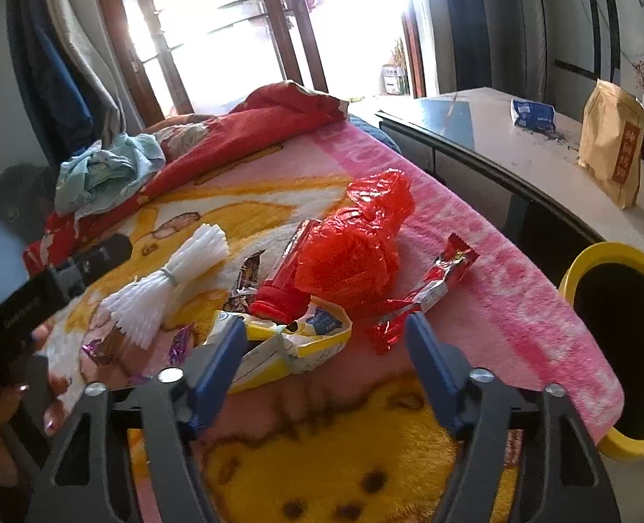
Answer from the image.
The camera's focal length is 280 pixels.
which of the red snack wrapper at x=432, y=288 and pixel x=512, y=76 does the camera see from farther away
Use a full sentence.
When the red snack wrapper at x=432, y=288 and pixel x=512, y=76 are compared by camera distance, the farther is pixel x=512, y=76.
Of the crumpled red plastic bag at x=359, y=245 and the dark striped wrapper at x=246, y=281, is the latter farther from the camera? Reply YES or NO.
YES.
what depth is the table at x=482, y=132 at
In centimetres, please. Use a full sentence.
The depth of the table at x=482, y=132 is 66.0 centimetres.
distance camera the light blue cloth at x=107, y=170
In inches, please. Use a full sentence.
Along the camera's viewing axis, the light blue cloth at x=107, y=170 is 17.0 inches out.
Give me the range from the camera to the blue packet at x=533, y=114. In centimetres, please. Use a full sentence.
In this image, the depth of the blue packet at x=533, y=114 is roughly 61.7 centimetres.
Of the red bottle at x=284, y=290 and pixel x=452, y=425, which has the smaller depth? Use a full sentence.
Between the red bottle at x=284, y=290 and pixel x=452, y=425, the one that comes first in depth is pixel x=452, y=425.
